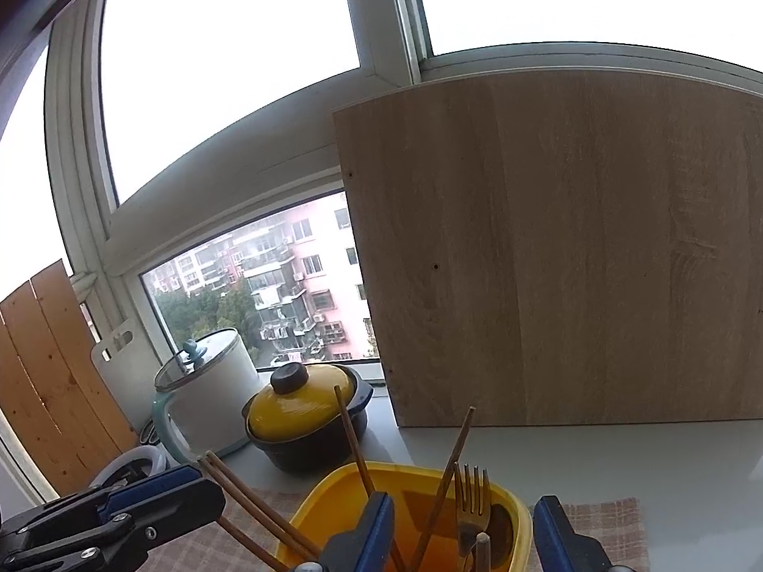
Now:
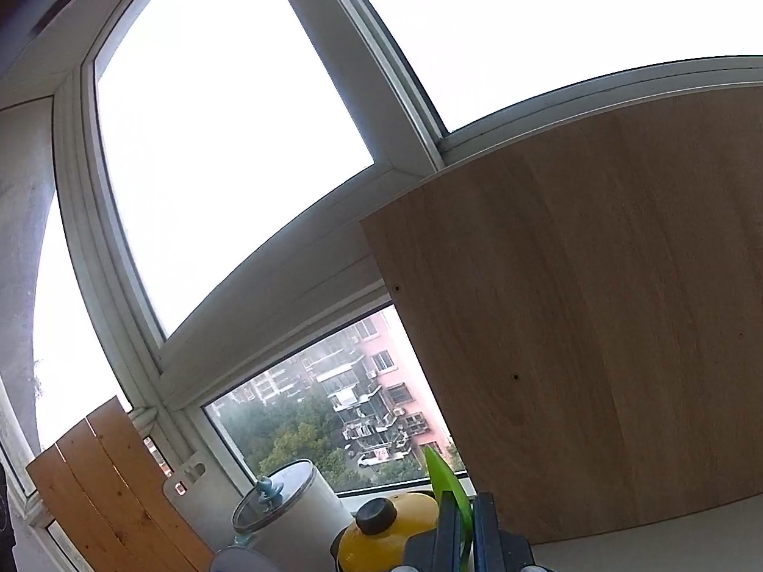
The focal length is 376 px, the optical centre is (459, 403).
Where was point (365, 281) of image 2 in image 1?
[323, 165]
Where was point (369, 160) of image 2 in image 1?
[356, 63]
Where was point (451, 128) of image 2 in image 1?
[436, 52]
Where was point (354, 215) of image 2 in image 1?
[329, 107]
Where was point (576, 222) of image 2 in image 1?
[519, 149]
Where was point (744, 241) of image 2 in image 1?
[667, 200]
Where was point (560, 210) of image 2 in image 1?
[508, 136]
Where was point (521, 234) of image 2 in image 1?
[470, 148]
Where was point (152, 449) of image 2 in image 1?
[86, 314]
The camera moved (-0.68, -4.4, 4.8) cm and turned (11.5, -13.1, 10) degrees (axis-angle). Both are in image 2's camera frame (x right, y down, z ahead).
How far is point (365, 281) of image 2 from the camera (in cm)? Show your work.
Match in image 1: (323, 165)
Lens distortion: too large to triangulate
Depth ~ 39.2 cm
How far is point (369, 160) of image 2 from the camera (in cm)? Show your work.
Match in image 1: (356, 63)
Lens distortion: too large to triangulate
Depth ~ 34.8 cm
